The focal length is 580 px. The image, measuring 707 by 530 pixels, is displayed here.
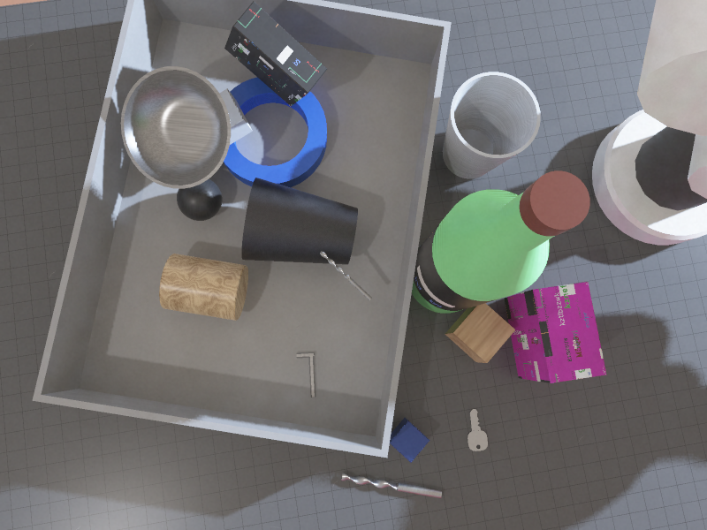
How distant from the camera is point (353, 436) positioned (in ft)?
1.74

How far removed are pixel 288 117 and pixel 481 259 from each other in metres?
0.31

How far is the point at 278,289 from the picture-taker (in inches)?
22.53

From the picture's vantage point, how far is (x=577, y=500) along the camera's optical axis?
55.6 cm

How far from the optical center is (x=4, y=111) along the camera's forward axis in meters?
0.59

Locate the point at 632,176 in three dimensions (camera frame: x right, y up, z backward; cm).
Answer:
(27.5, 8.8, -56.8)

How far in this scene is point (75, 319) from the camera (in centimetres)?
52.1

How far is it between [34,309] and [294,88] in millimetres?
333

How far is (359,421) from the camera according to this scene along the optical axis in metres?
0.56

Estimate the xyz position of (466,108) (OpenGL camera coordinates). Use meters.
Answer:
(0.109, 0.151, -0.555)

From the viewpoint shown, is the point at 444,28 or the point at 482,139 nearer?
the point at 444,28

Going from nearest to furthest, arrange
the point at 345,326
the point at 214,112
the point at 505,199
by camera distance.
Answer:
the point at 505,199 → the point at 214,112 → the point at 345,326

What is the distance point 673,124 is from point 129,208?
0.48 m

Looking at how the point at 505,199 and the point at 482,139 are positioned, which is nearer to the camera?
the point at 505,199

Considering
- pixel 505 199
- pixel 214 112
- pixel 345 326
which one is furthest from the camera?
pixel 345 326

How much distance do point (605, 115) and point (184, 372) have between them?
0.51m

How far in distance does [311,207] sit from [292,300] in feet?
0.34

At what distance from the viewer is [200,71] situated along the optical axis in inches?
23.71

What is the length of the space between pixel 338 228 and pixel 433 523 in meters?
0.29

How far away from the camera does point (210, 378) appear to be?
55.8 centimetres

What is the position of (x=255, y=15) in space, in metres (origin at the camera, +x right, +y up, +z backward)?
(-0.082, 0.210, -0.485)

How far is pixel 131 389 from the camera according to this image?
1.816 ft
